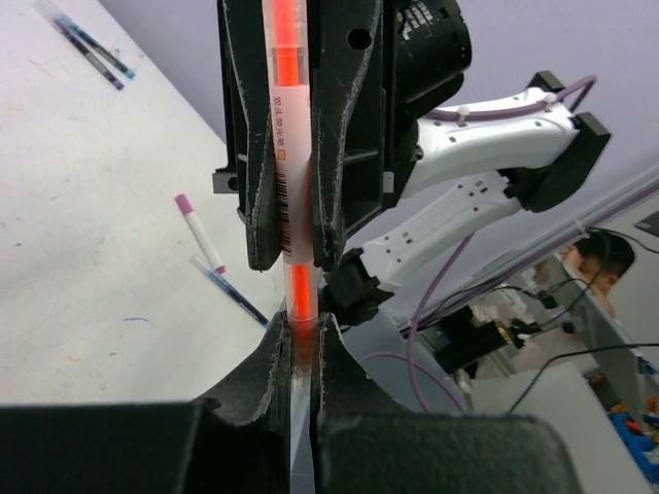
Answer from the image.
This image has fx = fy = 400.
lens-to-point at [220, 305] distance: 19.3 inches.
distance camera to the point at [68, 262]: 14.2 inches.
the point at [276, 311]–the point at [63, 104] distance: 14.5 inches.
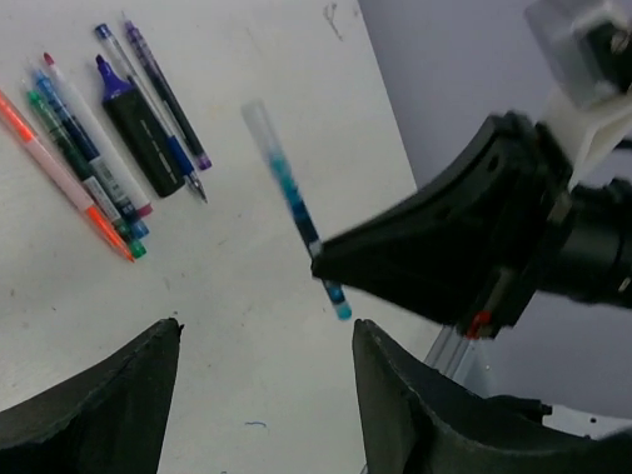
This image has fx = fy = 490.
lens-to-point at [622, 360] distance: 28.1 inches.
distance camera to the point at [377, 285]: 10.3 inches.
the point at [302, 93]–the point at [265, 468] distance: 14.0 inches.
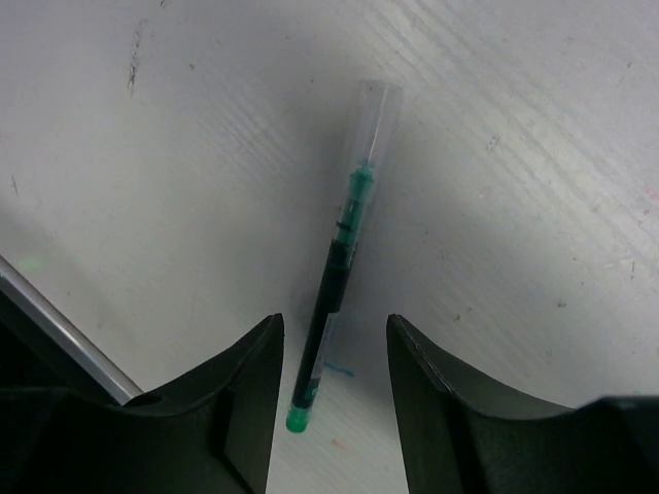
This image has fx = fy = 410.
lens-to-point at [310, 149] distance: 5.8 inches.
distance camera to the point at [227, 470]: 2.9 inches.
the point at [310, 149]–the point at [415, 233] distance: 1.9 inches.
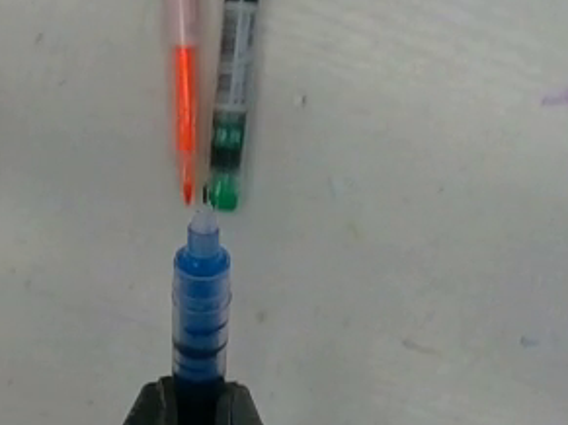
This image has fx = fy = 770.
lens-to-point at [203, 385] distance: 5.2 inches.
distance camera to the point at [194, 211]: 9.0 inches.
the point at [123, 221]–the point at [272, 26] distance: 2.8 inches.
